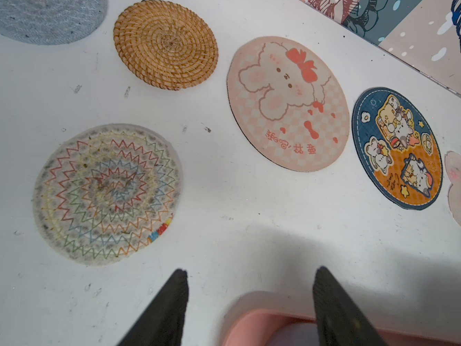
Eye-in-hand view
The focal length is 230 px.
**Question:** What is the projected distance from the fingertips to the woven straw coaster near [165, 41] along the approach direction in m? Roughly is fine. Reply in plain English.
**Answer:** The along-axis distance from the fingertips to the woven straw coaster near [165, 41] works out to 0.21 meters.

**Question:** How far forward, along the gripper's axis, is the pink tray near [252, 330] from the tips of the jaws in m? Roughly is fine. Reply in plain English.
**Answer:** In the gripper's forward direction, the gap from the tips to the pink tray measures 0.05 meters.

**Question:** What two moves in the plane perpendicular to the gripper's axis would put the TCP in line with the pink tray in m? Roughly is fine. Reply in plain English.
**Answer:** The sideways and vertical offset from the gripper's axis to the pink tray is 0.00 meters right and 0.13 meters down.

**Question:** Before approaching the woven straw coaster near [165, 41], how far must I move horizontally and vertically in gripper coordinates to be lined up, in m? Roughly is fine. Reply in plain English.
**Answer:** In the gripper's own frame, pointing the fingers straight at the woven straw coaster near [165, 41] calls for a shift of 0.09 meters left and 0.07 meters up.

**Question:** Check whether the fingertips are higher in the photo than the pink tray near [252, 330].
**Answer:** Yes.

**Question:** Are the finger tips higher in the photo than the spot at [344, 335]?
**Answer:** Yes.

